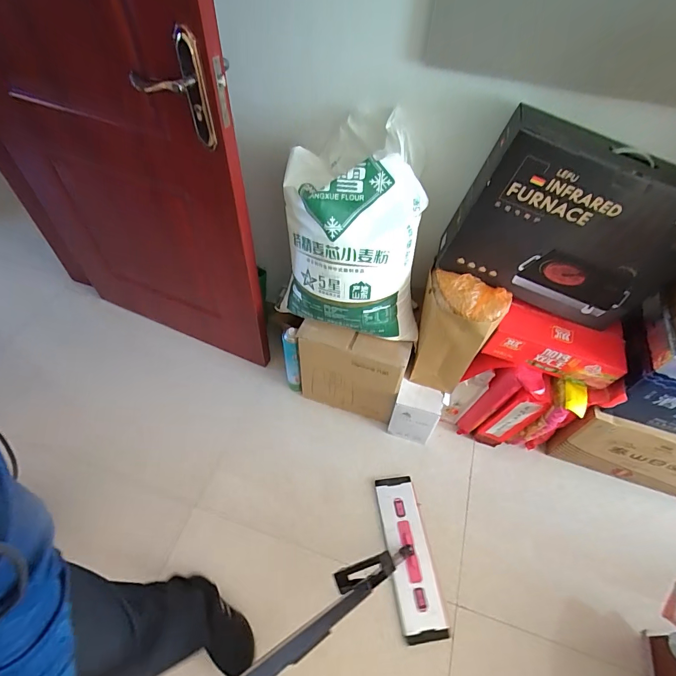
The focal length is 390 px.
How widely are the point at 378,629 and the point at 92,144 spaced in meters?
1.521

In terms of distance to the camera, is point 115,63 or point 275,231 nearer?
point 115,63

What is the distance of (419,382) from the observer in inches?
49.55

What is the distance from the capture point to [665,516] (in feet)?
4.186

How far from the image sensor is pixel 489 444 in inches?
53.23

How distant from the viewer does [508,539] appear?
1.289 meters

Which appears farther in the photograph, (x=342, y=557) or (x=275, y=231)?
(x=275, y=231)

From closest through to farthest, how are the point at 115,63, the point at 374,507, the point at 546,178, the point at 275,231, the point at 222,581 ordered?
the point at 546,178, the point at 115,63, the point at 222,581, the point at 374,507, the point at 275,231

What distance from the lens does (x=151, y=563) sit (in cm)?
106.2

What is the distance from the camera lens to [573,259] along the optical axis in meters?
0.921

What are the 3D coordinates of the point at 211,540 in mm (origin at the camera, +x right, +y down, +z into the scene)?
(-362, 581, 1118)

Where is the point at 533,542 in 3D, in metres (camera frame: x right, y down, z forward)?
(0.677, 0.710, 1.353)

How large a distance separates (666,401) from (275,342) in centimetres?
120.7

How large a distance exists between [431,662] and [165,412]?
3.835 feet

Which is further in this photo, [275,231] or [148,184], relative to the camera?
[275,231]

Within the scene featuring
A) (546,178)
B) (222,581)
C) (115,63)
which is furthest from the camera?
(222,581)

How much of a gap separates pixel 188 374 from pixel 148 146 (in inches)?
36.86

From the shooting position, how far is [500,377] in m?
1.140

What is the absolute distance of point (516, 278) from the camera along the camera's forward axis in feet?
3.292

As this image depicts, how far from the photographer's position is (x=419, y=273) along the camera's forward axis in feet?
4.279

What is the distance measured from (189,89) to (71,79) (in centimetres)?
51.7

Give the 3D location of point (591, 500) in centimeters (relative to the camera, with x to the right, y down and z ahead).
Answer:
(87.4, 56.0, 134.4)

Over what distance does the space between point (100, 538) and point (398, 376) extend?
3.130 feet
